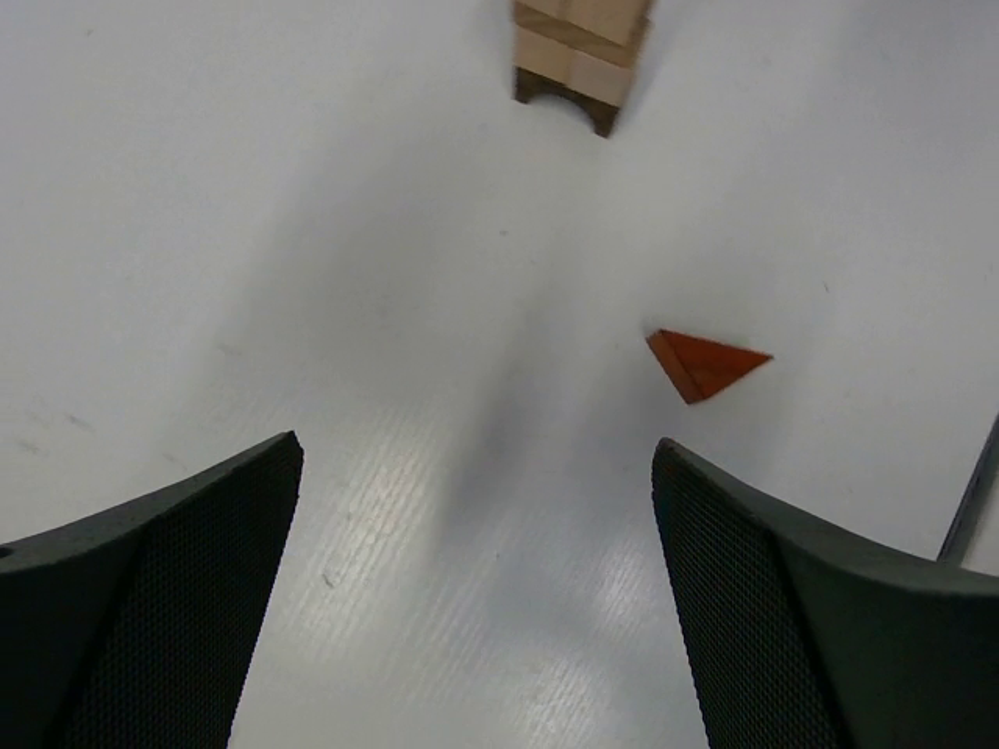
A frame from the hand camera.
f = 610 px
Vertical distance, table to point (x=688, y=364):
0.015 m
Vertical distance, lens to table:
0.317 m
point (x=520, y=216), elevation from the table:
0.000 m
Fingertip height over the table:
0.167 m
